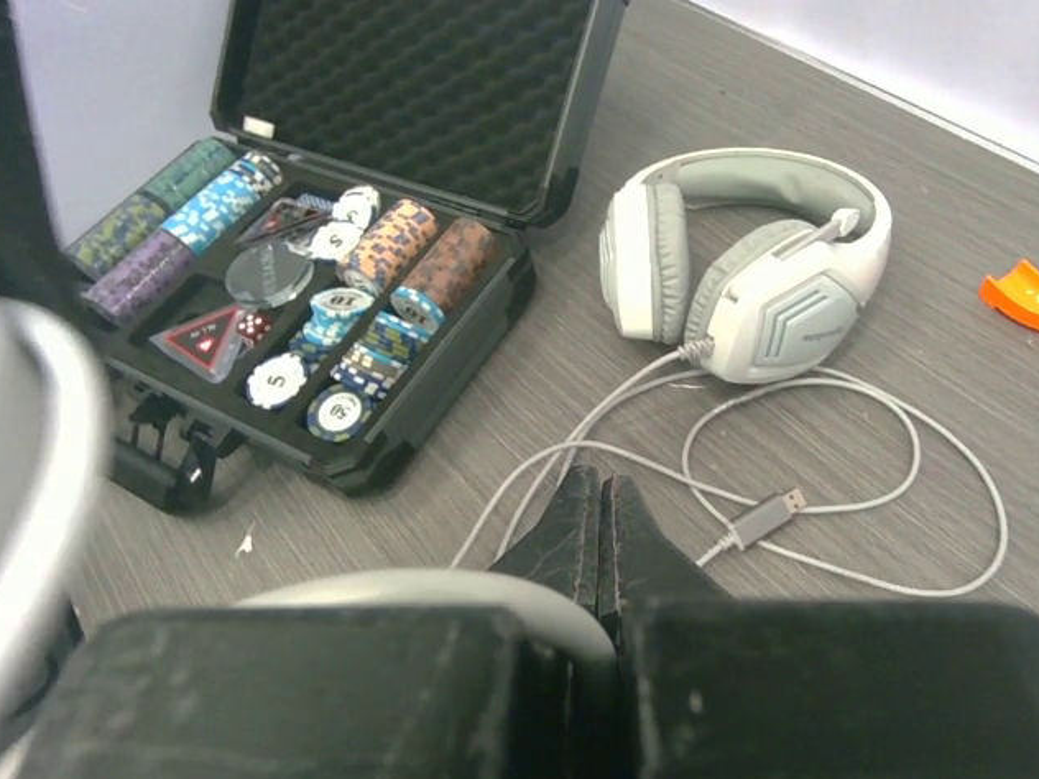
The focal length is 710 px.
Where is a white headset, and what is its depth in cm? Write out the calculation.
Position in the image: (785, 291)
Opposite edges: (607, 214), (867, 300)
Span in the image = sqrt((867 - 607)^2 + (300 - 214)^2) = 274 px
Actual span: about 16.5 cm
Depth = focal length * actual span / span in the image = 710 * 16.5 / 274 = 42.8 cm
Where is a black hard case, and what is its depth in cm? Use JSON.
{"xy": [426, 97], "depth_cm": 53.9}
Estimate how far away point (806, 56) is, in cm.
65.5
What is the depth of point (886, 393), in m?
0.444
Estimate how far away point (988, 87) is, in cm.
56.0
